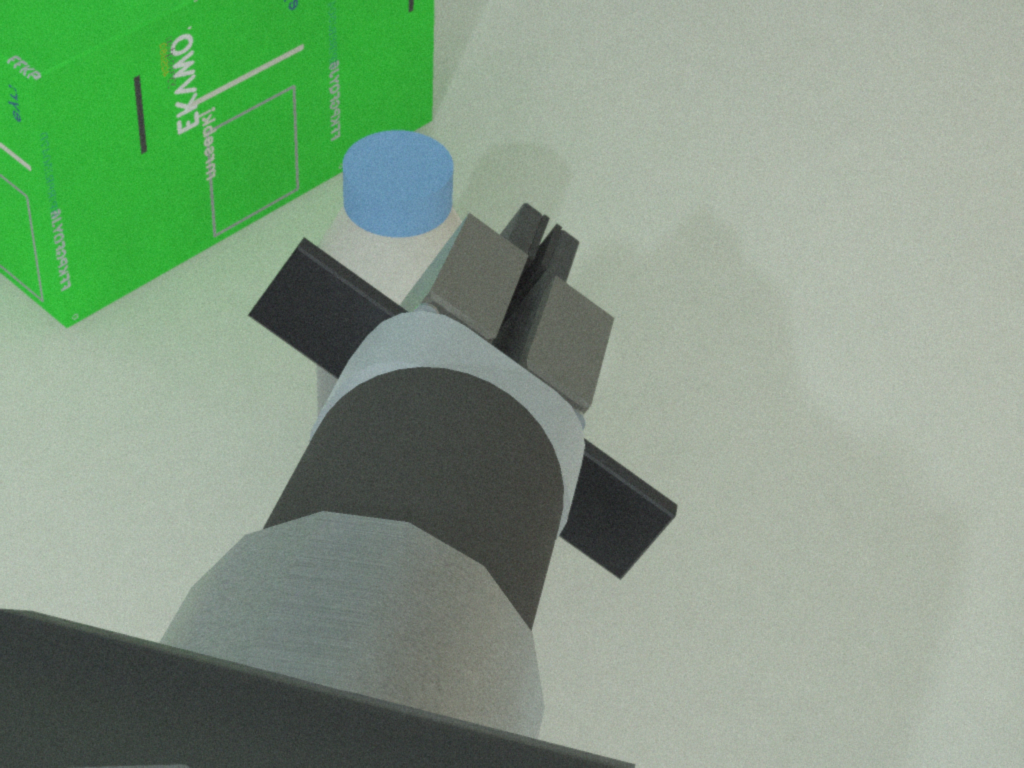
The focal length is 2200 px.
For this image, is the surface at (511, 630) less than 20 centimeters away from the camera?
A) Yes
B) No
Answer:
B
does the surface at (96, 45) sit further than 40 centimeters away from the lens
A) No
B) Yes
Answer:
B
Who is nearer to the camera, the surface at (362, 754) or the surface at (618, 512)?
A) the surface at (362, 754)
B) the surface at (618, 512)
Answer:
A
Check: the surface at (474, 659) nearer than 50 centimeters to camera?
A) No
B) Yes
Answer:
B
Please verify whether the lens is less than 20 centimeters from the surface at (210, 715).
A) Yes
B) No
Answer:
B
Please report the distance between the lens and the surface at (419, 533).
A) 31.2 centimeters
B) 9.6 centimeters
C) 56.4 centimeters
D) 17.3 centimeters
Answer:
A
